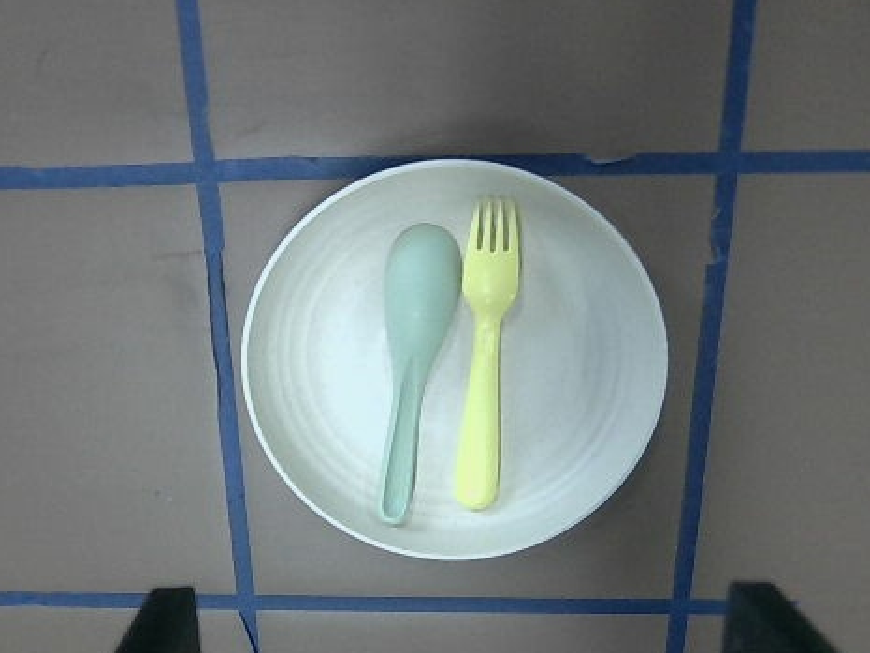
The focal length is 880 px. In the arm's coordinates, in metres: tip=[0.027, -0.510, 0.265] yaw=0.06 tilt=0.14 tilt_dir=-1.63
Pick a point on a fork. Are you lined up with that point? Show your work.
Fork: at (491, 255)
Where the gripper would land: (442, 281)
Offset right in the image ~ 0.023 m
Offset up in the image ~ 0.013 m
Image right, in the arm's axes = (cos(yaw), sin(yaw)) = (cos(0.06), sin(0.06)) = (0.998, 0.060)
Image up, in the arm's axes = (-sin(yaw), cos(yaw)) = (-0.060, 0.998)
Move = offset right * image right + offset up * image up = 0.023 * (0.998, 0.060) + 0.013 * (-0.060, 0.998) = (0.022, 0.014) m
New position = tip + move = (0.027, -0.510) + (0.022, 0.014) = (0.049, -0.496) m
Distance to move = sqrt(0.022**2 + 0.014**2) = 0.026 m
Lined up (within 0.02 m)? 0.026 >= 0.02, so no
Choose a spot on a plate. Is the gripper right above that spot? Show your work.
Plate: at (582, 330)
Where the gripper would land: (442, 281)
Offset right in the image ~ 0.068 m
Offset up in the image ~ -0.028 m
Image right, in the arm's axes = (cos(yaw), sin(yaw)) = (cos(0.06), sin(0.06)) = (0.998, 0.060)
Image up, in the arm's axes = (-sin(yaw), cos(yaw)) = (-0.060, 0.998)
Move = offset right * image right + offset up * image up = 0.068 * (0.998, 0.060) + (-0.028) * (-0.060, 0.998) = (0.070, -0.024) m
New position = tip + move = (0.027, -0.510) + (0.070, -0.024) = (0.097, -0.534) m
Distance to move = sqrt(0.070**2 + (-0.024)**2) = 0.074 m
Lined up (within 0.02 m)? 0.074 >= 0.02, so no
